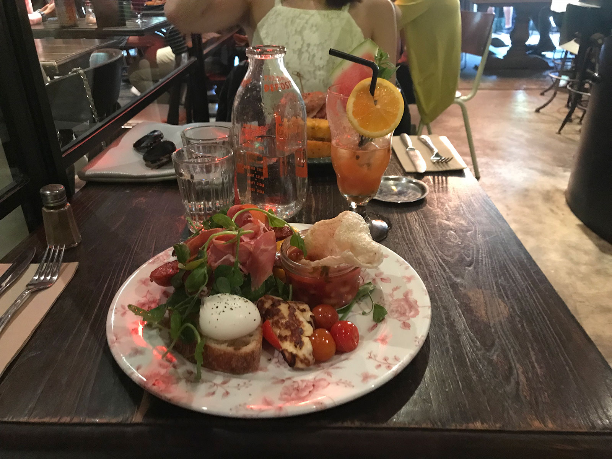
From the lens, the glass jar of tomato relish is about 55cm away.
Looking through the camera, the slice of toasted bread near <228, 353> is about 50cm away.
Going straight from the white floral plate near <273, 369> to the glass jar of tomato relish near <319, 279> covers 9cm.
